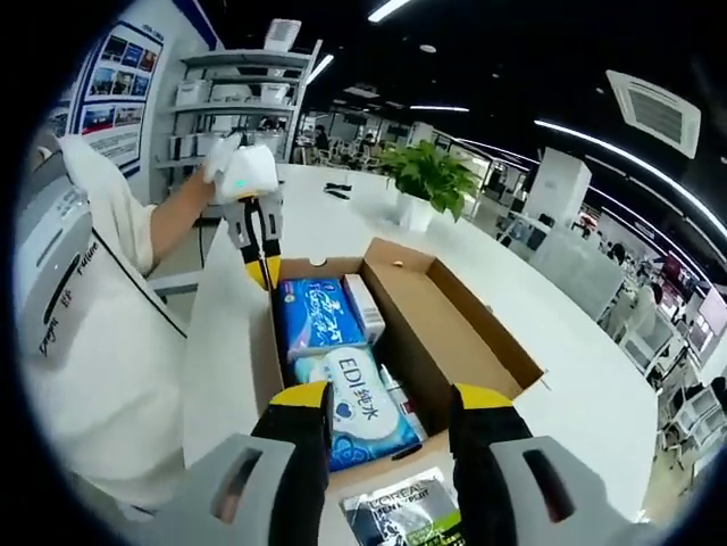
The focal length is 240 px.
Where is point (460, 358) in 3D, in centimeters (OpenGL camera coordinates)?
(9.5, -10.0, -27.3)

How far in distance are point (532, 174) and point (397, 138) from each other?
341.3 centimetres

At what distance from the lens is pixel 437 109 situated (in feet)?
14.766

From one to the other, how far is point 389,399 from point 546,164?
19.928 feet

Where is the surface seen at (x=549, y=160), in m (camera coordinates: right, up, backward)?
(3.819, 2.686, -4.057)

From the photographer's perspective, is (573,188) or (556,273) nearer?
(556,273)

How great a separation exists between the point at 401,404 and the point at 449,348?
9.1cm

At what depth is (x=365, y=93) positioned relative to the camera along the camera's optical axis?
422.0 cm

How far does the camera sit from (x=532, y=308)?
24.09 inches

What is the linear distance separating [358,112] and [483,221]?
3957 millimetres

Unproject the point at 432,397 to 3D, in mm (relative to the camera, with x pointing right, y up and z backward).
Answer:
(53, -131, -235)

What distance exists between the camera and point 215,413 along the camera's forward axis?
192 millimetres

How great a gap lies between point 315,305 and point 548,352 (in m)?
0.520

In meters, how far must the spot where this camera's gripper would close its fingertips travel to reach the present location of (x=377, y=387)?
0.114

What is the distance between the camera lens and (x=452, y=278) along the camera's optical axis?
430 millimetres

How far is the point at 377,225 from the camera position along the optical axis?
2.672 ft

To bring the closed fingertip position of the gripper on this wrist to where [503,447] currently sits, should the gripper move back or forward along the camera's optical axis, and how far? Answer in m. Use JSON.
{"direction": "back", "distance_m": 0.074}

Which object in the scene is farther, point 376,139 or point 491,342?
point 376,139

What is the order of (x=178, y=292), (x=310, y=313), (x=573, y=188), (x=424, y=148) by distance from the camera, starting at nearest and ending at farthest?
1. (x=310, y=313)
2. (x=178, y=292)
3. (x=424, y=148)
4. (x=573, y=188)

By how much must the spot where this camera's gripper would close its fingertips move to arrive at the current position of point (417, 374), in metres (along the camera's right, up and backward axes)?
(0.028, -0.057, -0.132)

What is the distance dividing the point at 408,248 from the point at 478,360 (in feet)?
0.757

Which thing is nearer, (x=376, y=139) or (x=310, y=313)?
(x=310, y=313)

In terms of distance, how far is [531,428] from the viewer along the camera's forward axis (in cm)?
27.1

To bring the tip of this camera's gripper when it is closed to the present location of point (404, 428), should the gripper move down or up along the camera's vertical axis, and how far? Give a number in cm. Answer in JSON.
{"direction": "down", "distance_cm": 9.0}

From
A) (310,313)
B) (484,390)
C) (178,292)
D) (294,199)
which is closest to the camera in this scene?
(484,390)

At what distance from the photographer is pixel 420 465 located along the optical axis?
21.1 cm

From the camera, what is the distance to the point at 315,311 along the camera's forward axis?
303mm
